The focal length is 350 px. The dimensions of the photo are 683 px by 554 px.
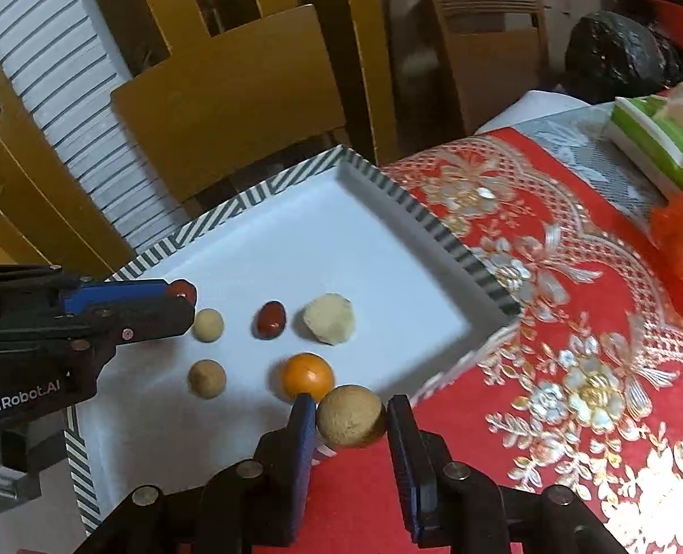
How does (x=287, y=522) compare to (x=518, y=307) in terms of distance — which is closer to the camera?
(x=287, y=522)

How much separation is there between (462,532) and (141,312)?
138 mm

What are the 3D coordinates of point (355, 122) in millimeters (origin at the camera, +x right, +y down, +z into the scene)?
(33, -375, 780)

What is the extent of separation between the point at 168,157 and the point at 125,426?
0.499m

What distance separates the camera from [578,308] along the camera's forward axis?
8.45 inches

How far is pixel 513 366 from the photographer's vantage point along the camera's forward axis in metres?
0.202

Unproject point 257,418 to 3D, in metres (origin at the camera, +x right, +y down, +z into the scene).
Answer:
(-0.056, 0.092, 0.209)

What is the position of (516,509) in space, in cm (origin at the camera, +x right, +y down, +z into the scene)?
(4.2, 5.4, 6.0)

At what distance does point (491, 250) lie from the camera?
0.259m

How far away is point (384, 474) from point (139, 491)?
15.4 centimetres

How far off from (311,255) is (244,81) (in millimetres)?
445

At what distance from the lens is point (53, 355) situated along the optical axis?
0.250ft

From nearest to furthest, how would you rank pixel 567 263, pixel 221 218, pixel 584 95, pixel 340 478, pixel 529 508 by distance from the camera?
pixel 529 508 → pixel 340 478 → pixel 567 263 → pixel 221 218 → pixel 584 95

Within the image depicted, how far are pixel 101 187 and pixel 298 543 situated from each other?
0.700 m

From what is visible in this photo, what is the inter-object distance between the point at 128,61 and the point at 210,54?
248mm

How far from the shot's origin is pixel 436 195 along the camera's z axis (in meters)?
0.305

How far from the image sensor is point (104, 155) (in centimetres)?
52.5

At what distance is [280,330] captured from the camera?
0.236m

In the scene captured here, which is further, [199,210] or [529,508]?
[199,210]

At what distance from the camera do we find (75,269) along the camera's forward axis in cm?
56.9

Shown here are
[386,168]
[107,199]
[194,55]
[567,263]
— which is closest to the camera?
[567,263]

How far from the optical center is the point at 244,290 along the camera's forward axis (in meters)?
0.275

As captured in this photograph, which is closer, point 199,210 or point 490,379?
point 490,379
